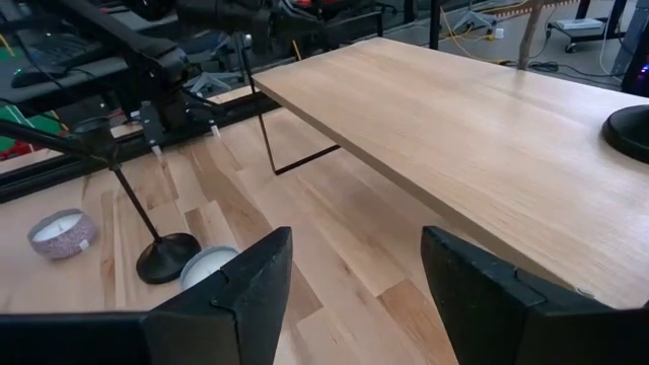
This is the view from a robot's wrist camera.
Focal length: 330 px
1. How far do I need to slide sideways to line up with the white candle at (64, 223)?
336 millimetres to the left, more or less.
2. From the camera, how far is the white candle at (64, 223)?
396 millimetres from the camera.
